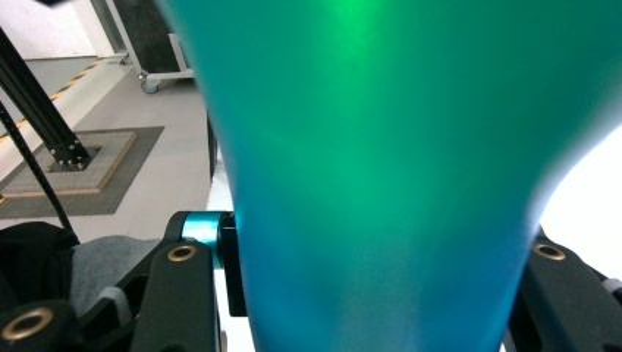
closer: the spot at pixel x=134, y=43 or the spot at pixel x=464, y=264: The spot at pixel x=464, y=264
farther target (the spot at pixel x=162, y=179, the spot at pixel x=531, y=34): The spot at pixel x=162, y=179
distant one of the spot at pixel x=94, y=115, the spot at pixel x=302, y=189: The spot at pixel x=94, y=115
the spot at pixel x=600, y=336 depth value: 54 mm
